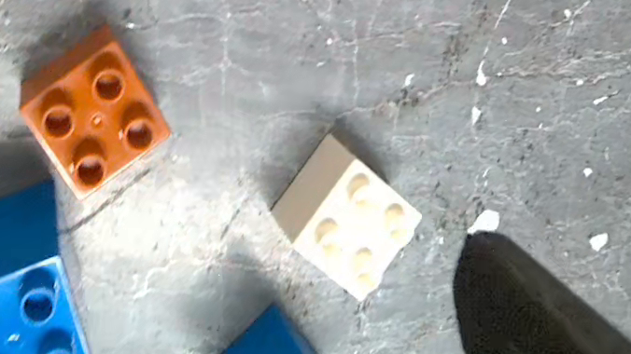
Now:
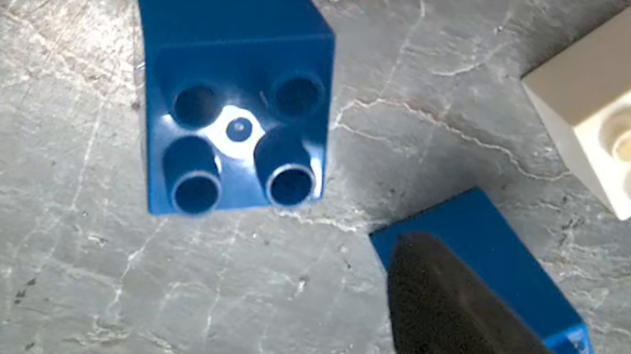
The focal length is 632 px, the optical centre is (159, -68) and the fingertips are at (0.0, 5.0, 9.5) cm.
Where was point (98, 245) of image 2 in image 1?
out of view
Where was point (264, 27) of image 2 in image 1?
[17, 261]
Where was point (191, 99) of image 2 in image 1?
out of view
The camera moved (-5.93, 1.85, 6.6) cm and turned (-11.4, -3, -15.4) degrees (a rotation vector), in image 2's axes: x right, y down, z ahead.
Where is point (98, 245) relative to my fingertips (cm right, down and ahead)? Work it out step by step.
Same point in image 1: out of view, so can't triangulate
Estimated depth ≈ 15.9 cm
Right of the camera ≈ -1.5 cm
Down from the camera ≈ 7.4 cm
From the fingertips = (right, down, depth) − fingertips = (-1.5, 7.4, 15.9) − (0.0, 5.0, 9.5) = (-1.5, 2.4, 6.4) cm
If I closed now, would that point be between the fingertips? no
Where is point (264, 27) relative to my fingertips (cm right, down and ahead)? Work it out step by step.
Same point in image 1: (17, 261)
Lens distortion: small
Without the rotation = (17, 261) rotated by (11.4, 3, 15.4) degrees = (1, 73)
Disparity in x = 1 − 264 = -263 px
Pixels from centre = 1 − 159 = -158 px
Depth = (focal length × move right − pixels from centre × move ahead) ÷ disparity = (632 × (-5.93) − (-158) × 6.6) ÷ (-263) = (-3747.76 − (-1042.8)) ÷ (-263) = -2704.96 ÷ (-263) = 10.3 cm
Right of the camera = (x − centre x) × depth ÷ focal length = (264 − 159) × 10.3 ÷ 632 = 1.7 cm
Down from the camera = (y − centre y) × depth ÷ focal length = (27 − (-68)) × 10.3 ÷ 632 = 1.5 cm
From the fingertips = (right, down, depth) − fingertips = (1.7, 1.5, 10.3) − (0.0, 5.0, 9.5) = (1.7, -3.5, 0.8) cm
If I closed now, would that point be between the fingertips? no
